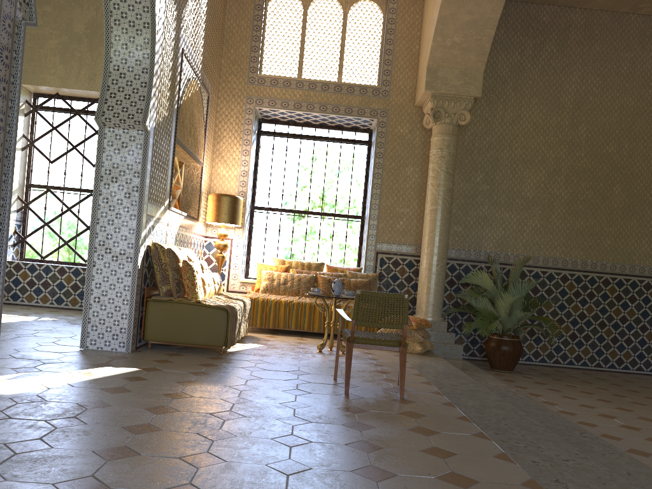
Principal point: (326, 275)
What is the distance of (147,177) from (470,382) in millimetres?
5437

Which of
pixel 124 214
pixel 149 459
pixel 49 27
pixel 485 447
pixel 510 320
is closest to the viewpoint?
pixel 149 459

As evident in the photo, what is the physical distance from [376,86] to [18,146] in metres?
8.31

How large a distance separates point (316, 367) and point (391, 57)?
26.6 ft

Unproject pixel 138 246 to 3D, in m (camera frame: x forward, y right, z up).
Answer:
(7.83, -2.61, 0.41)

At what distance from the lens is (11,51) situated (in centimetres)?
430

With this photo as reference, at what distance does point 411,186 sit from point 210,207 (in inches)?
180

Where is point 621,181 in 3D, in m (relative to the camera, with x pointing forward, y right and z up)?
(13.12, 6.88, 2.21)

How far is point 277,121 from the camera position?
13.8 meters

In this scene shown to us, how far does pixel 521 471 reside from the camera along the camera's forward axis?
4296mm

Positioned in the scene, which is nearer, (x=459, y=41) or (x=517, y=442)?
(x=517, y=442)

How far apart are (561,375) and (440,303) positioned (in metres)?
2.96

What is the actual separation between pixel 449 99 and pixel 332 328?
568 cm

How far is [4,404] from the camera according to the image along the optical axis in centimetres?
483

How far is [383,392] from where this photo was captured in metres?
6.76

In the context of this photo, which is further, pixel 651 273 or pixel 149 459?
pixel 651 273

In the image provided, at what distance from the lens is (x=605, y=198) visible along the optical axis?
1312 centimetres

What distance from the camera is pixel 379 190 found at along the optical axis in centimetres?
1295

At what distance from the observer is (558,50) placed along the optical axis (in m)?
13.0

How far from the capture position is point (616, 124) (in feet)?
43.0

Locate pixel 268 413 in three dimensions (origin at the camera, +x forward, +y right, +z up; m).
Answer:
(5.32, -0.54, -1.30)

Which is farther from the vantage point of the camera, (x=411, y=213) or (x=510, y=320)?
(x=411, y=213)

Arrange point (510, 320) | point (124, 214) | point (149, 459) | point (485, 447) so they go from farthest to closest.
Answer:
point (510, 320), point (124, 214), point (485, 447), point (149, 459)
